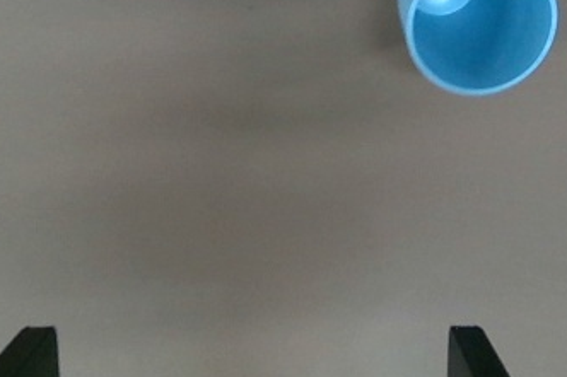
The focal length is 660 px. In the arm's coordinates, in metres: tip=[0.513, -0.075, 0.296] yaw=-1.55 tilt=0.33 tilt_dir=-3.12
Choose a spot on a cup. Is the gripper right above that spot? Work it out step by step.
Cup: at (482, 17)
Spot straight below the gripper: (278, 1)
Offset right in the picture: about 0.128 m
Offset up in the picture: about -0.004 m
Picture right, in the arm's axes = (cos(yaw), sin(yaw)) = (cos(-1.55), sin(-1.55)) = (0.021, -1.000)
Picture up, in the arm's axes = (-sin(yaw), cos(yaw)) = (1.000, 0.021)
Move = offset right * picture right + offset up * picture up = 0.128 * (0.021, -1.000) + (-0.004) * (1.000, 0.021) = (-0.001, -0.128) m
New position = tip + move = (0.513, -0.075) + (-0.001, -0.128) = (0.512, -0.203) m
Length of the move = sqrt((-0.001)^2 + (-0.128)^2) = 0.128 m
Lined up (within 0.02 m)? 0.128 >= 0.02, so no
